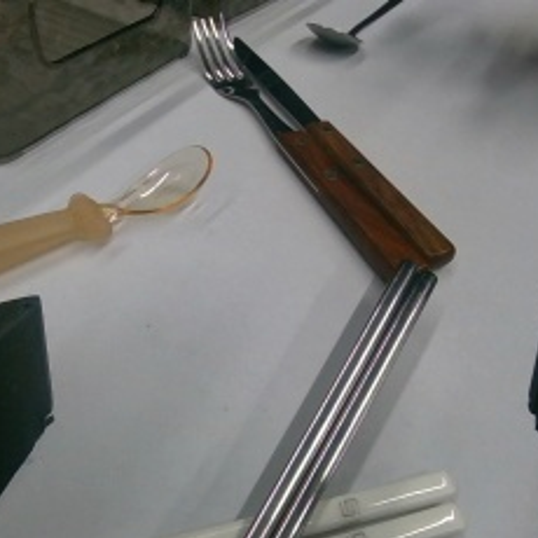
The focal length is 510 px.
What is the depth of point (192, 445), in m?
0.150
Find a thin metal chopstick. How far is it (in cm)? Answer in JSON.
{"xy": [279, 520], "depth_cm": 13.7}
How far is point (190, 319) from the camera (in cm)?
18.0
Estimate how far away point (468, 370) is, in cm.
17.8
